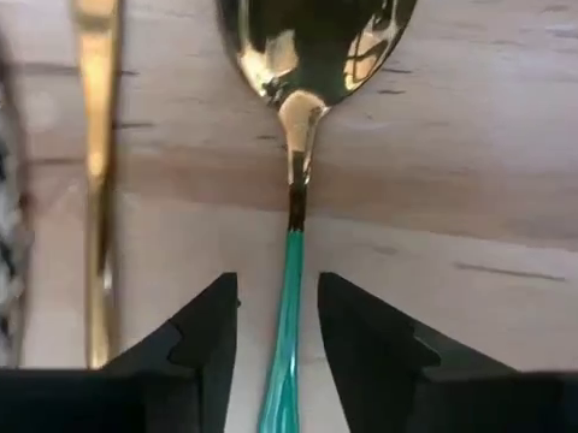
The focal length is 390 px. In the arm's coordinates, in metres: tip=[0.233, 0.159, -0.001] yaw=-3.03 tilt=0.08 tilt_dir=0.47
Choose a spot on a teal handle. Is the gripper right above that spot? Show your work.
Teal handle: at (278, 391)
Going straight down, the gripper lands at: (276, 280)
Offset right in the image ≈ 0.003 m
Offset up in the image ≈ -0.040 m
Image right, in the arm's axes = (cos(yaw), sin(yaw)) = (cos(-3.03), sin(-3.03)) = (-0.994, -0.111)
Image up, in the arm's axes = (-sin(yaw), cos(yaw)) = (0.111, -0.994)
Move = offset right · image right + offset up · image up = 0.003 · (-0.994, -0.111) + (-0.040) · (0.111, -0.994) = (-0.007, 0.039) m
New position = tip + move = (0.233, 0.159) + (-0.007, 0.039) = (0.226, 0.198) m
Length of the move = √((-0.007)² + 0.039²) = 0.040 m
Lined up (within 0.02 m)? 0.040 ≥ 0.02, so no
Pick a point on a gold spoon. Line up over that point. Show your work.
Gold spoon: at (101, 336)
Going straight down, the gripper lands at: (276, 280)
Offset right in the image ≈ -0.054 m
Offset up in the image ≈ -0.023 m
Image right, in the arm's axes = (cos(yaw), sin(yaw)) = (cos(-3.03), sin(-3.03)) = (-0.994, -0.111)
Image up, in the arm's axes = (-sin(yaw), cos(yaw)) = (0.111, -0.994)
Move = offset right · image right + offset up · image up = -0.054 · (-0.994, -0.111) + (-0.023) · (0.111, -0.994) = (0.051, 0.029) m
New position = tip + move = (0.233, 0.159) + (0.051, 0.029) = (0.284, 0.188) m
Length of the move = √(0.051² + 0.029²) = 0.059 m
Lined up to begin with (within 0.02 m)? 0.059 ≥ 0.02, so no
